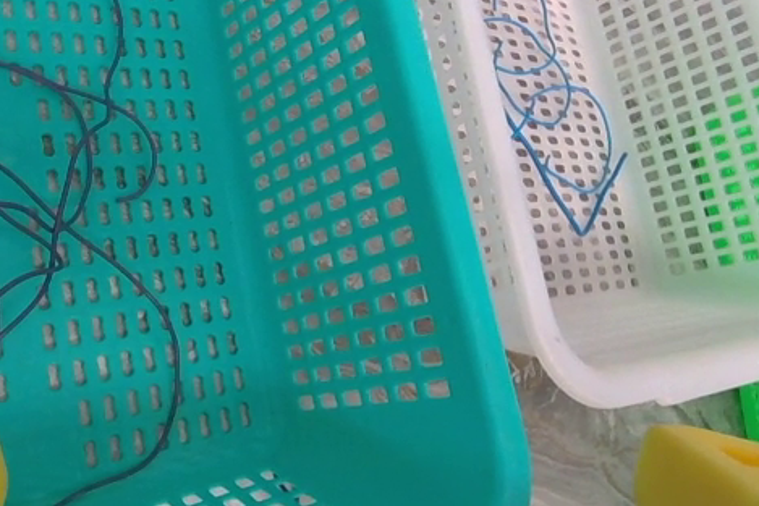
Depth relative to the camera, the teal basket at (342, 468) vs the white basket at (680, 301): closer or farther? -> Closer.
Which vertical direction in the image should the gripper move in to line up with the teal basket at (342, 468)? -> Down.
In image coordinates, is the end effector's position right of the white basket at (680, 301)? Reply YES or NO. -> NO.
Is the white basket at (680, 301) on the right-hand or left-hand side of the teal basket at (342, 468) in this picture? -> Right.
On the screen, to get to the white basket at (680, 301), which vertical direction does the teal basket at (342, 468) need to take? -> Up.
